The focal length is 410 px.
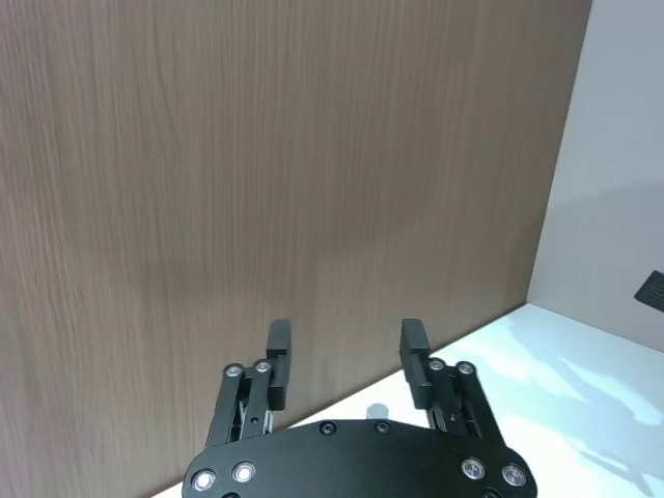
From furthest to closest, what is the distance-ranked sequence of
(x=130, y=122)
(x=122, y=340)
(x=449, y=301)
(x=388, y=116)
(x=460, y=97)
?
(x=449, y=301) > (x=460, y=97) > (x=388, y=116) > (x=122, y=340) > (x=130, y=122)

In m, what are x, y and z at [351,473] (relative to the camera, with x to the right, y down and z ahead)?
(0.006, 0.067, 0.122)

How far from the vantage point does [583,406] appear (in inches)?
20.01

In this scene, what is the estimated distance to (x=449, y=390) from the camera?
0.499 feet

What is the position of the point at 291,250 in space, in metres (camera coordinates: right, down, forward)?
(-0.036, -0.001, 0.373)

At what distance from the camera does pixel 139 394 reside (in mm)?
315

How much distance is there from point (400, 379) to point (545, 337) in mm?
302

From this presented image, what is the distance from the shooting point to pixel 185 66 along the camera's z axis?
26.8 cm

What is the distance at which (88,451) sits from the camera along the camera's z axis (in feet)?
0.984

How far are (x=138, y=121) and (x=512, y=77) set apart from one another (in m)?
0.475

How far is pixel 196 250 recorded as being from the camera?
0.312m

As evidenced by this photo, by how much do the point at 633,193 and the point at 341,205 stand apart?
517mm

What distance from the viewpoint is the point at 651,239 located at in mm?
626

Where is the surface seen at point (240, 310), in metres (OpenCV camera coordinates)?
(-0.079, 0.052, 0.355)

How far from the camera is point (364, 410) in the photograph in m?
0.466

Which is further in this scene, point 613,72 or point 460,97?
point 613,72

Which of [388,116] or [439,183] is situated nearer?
[388,116]

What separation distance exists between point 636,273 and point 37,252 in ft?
2.566

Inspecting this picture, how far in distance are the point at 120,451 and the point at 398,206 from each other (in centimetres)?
34.7

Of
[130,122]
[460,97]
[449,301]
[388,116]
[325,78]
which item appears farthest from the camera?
[449,301]

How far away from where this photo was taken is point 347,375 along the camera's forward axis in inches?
19.01

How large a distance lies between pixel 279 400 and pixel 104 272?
0.592 feet

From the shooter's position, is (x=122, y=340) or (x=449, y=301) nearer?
(x=122, y=340)
